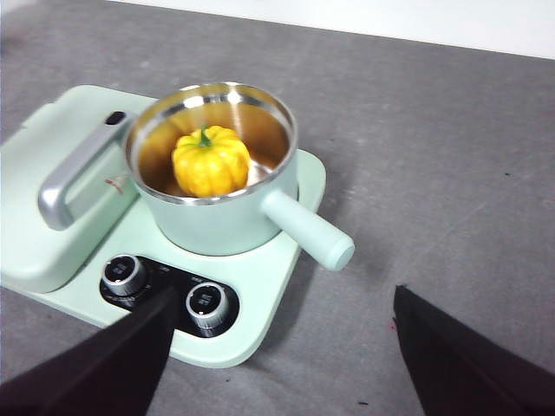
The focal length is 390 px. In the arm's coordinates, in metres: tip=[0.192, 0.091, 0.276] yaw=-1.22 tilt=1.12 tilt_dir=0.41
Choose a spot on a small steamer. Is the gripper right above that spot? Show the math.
Small steamer: at (212, 225)
Spot straight below the gripper: below the picture
Gap right in the picture ≈ -0.078 m
Gap up in the picture ≈ 0.151 m
Picture right, in the arm's axes = (cos(yaw), sin(yaw)) = (cos(-1.22), sin(-1.22)) = (0.344, -0.939)
Picture up, in the arm's axes = (-sin(yaw), cos(yaw)) = (0.939, 0.344)
Move = gap right × picture right + gap up × picture up = -0.078 × (0.344, -0.939) + 0.151 × (0.939, 0.344) = (0.115, 0.125) m
New position = tip + move = (0.192, 0.091) + (0.115, 0.125) = (0.307, 0.216) m
Length of the move = √(0.115² + 0.125²) = 0.170 m
Lined up (within 0.02 m)? 0.170 ≥ 0.02, so no
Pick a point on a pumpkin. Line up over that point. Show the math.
Pumpkin: at (210, 161)
Spot straight below the gripper: below the picture
Gap right in the picture ≈ -0.089 m
Gap up in the picture ≈ 0.228 m
Picture right, in the arm's axes = (cos(yaw), sin(yaw)) = (cos(-1.22), sin(-1.22)) = (0.344, -0.939)
Picture up, in the arm's axes = (-sin(yaw), cos(yaw)) = (0.939, 0.344)
Move = gap right × picture right + gap up × picture up = -0.089 × (0.344, -0.939) + 0.228 × (0.939, 0.344) = (0.183, 0.162) m
New position = tip + move = (0.192, 0.091) + (0.183, 0.162) = (0.375, 0.253) m
Length of the move = √(0.183² + 0.162²) = 0.244 m
Already lined up (within 0.02 m)? 0.244 ≥ 0.02, so no
